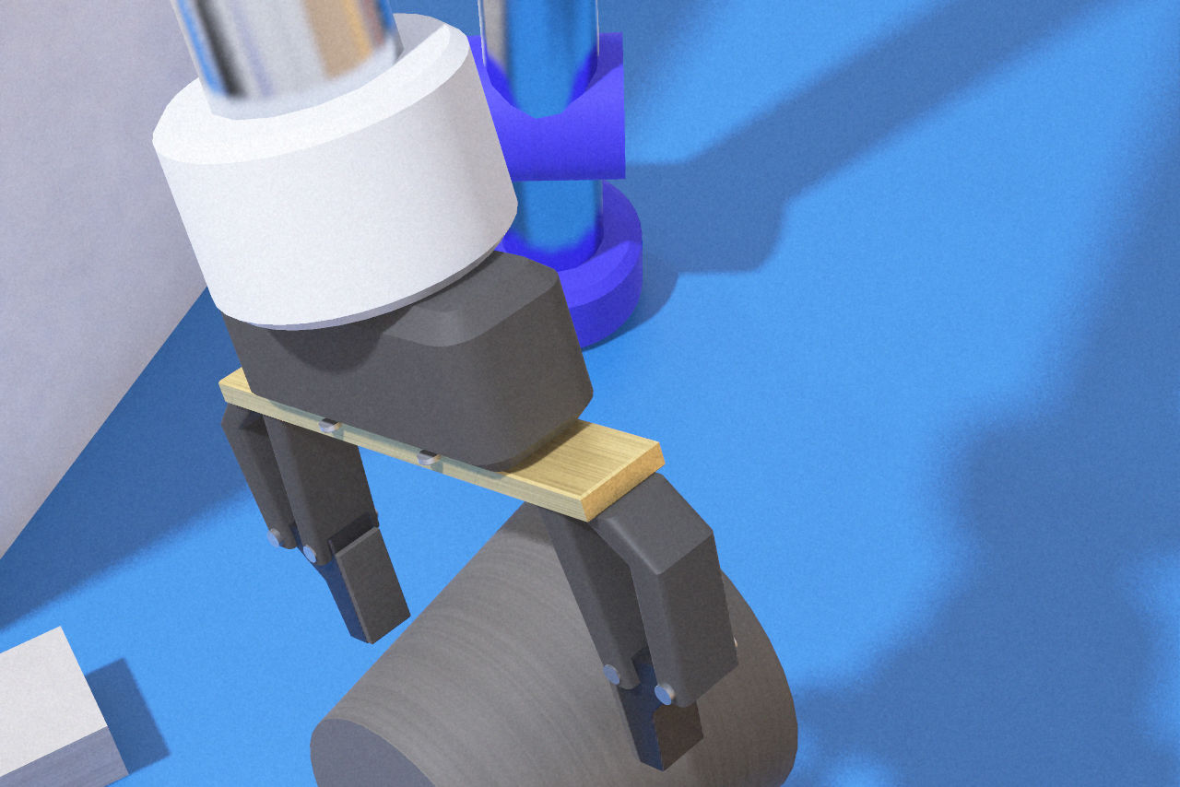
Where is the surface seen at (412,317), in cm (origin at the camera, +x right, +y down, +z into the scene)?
(-3.4, -1.5, 44.5)

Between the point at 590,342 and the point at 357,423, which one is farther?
the point at 590,342

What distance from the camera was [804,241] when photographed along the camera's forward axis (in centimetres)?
91.5

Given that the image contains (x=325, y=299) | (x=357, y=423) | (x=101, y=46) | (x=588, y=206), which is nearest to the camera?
(x=325, y=299)

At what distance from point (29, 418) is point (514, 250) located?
0.613 feet

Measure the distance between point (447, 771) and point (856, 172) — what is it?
0.500 meters

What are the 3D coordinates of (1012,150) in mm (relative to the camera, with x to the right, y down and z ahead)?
(172, -99, 939)

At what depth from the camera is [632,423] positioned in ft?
2.850

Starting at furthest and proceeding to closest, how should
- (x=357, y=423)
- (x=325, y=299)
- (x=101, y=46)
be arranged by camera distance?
(x=101, y=46), (x=357, y=423), (x=325, y=299)

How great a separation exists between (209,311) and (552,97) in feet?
0.628

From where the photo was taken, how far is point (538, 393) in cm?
45.0

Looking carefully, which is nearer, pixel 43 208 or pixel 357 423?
pixel 357 423

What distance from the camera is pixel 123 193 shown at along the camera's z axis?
82.3cm

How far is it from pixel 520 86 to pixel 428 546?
0.173 metres

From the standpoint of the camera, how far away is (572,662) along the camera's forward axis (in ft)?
1.633

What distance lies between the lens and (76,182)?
79.0 centimetres

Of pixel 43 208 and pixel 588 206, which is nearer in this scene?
pixel 43 208

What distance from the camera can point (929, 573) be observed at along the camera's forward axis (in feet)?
2.721

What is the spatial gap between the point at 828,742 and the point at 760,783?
27.1 centimetres

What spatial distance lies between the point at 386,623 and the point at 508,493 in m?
0.107

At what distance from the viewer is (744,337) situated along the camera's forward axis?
890mm

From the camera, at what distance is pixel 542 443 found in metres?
0.458

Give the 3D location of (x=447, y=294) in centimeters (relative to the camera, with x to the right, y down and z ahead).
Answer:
(-2.7, -1.9, 44.6)
